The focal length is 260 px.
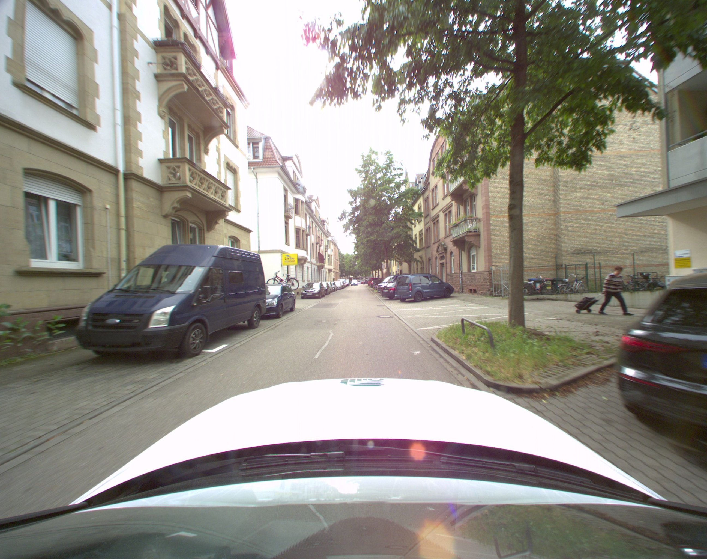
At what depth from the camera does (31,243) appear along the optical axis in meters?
5.47

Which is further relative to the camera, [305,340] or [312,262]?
[312,262]

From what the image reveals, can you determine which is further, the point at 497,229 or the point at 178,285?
the point at 497,229

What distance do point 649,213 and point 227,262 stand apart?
40.8 feet

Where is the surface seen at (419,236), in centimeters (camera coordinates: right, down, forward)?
(827, -551, 3584)

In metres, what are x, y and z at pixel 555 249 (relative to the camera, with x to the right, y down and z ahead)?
(12.64, -1.79, 16.95)

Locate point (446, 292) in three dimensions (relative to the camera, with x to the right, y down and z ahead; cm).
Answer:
(615, 99, 1854)

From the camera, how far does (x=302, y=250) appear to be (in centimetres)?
2912

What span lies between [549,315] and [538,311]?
1.27m

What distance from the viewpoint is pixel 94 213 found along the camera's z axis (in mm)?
6726

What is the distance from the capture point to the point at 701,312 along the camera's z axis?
2268 millimetres

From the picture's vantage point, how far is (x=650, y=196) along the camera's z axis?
7311mm

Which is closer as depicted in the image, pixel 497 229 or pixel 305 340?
pixel 305 340

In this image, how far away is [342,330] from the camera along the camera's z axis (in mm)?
8461

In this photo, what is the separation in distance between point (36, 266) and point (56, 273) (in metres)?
0.34

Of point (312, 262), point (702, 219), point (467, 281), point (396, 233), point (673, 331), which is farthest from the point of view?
point (312, 262)

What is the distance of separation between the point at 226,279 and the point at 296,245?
2381 centimetres

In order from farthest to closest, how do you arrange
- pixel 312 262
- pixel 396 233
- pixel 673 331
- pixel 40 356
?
pixel 312 262, pixel 396 233, pixel 40 356, pixel 673 331

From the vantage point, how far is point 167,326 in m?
4.99

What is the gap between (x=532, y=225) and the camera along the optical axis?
1698cm

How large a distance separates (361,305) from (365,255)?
25013mm

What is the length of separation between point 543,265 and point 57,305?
71.0ft

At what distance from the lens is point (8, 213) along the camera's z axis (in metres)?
5.06
